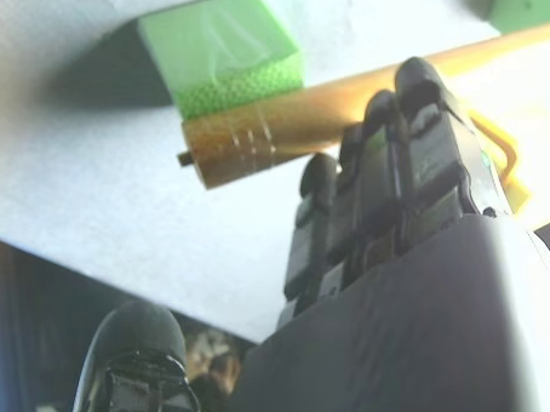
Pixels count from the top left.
From the camera, how far is point column 350, row 63?
(a) 29.2 centimeters
(b) 54.2 centimeters
Answer: (a)
What depth would a depth sensor at the camera report for point column 56, row 227?
(a) 28.8 centimeters
(b) 79.9 centimeters
(c) 48.0 centimeters
(d) 133.2 centimeters
Answer: (a)
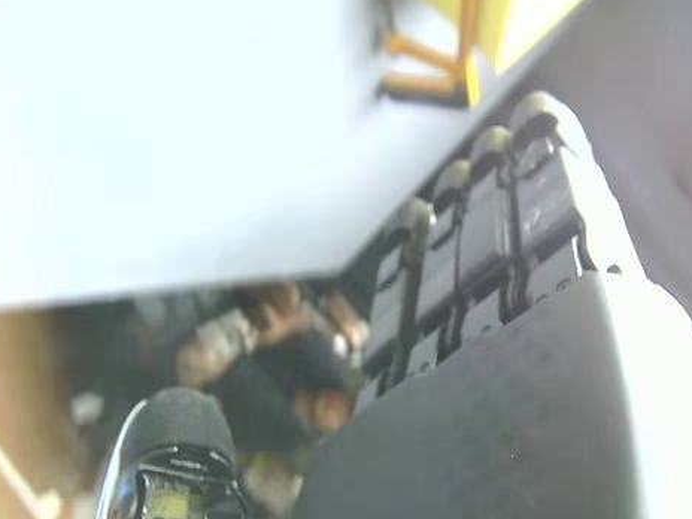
From the camera, how far is point column 334, row 215?
(a) 65.8 centimeters
(b) 20.2 centimeters
(c) 30.0 centimeters
(d) 44.4 centimeters
Answer: (a)
What depth would a depth sensor at the camera report for point column 187, row 166?
(a) 80.3 centimeters
(b) 17.7 centimeters
(c) 37.7 centimeters
(d) 8.3 centimeters
Answer: (c)
